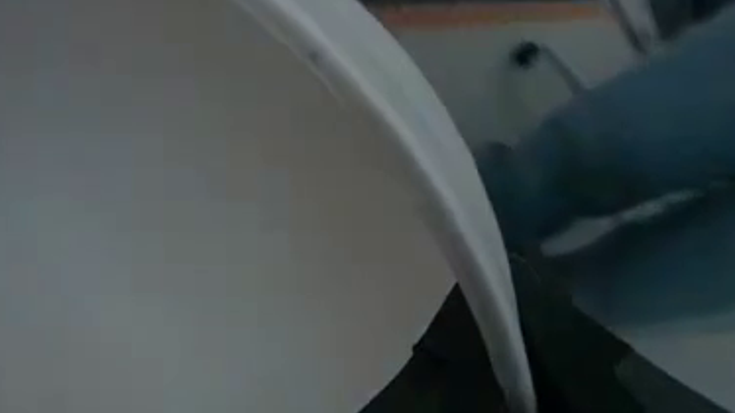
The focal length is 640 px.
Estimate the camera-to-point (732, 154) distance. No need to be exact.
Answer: The camera is 0.62m from point (732, 154).
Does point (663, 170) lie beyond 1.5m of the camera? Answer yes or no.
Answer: No
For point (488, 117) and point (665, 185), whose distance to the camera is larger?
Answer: Point (488, 117) is further away.
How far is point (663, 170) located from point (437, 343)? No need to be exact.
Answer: Best guess: 0.68m.
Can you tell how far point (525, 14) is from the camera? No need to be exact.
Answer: It's 1.80m away.
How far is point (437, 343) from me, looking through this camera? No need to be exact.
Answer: 0.08m.
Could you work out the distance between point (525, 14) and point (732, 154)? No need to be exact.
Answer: About 1.28m.
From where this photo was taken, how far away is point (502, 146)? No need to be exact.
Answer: It's roughly 1.53m from the lens.
